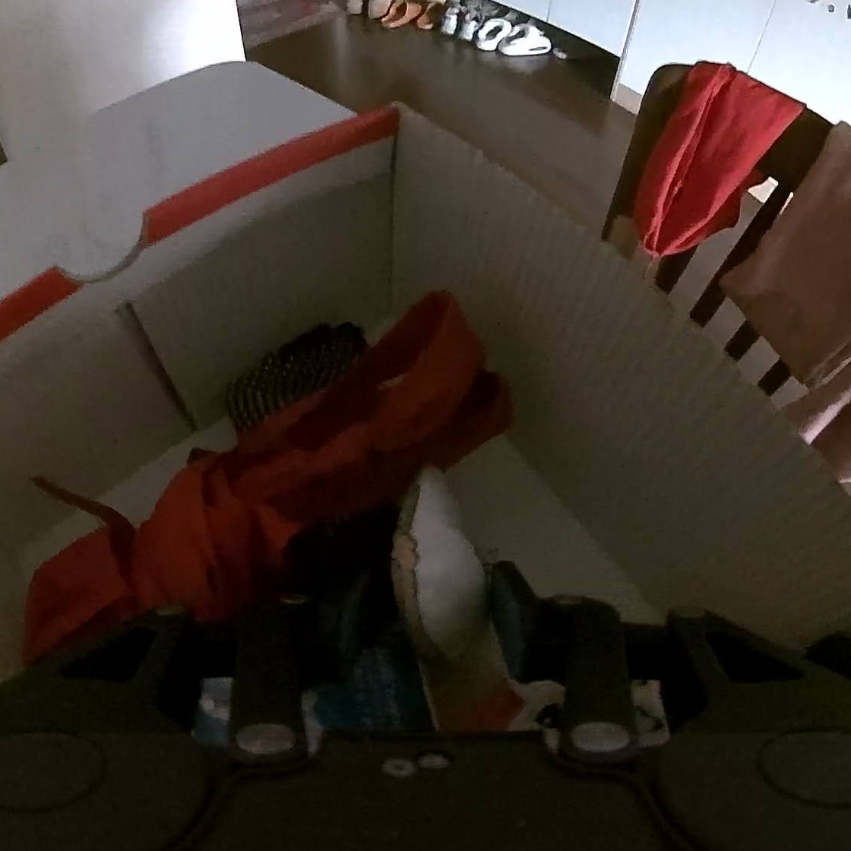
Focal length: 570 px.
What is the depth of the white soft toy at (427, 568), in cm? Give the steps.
Physical size ≈ 2.2 cm
Endpoints: (393, 581), (474, 551)
Size in the image = √((474 - 393)² + (581 - 551)²) = 86 px
Depth = focal length · physical size / size in the image = 570 · 2.2 / 86 = 14.6 cm
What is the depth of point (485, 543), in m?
0.201
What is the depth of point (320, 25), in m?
1.847
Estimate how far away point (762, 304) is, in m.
0.442
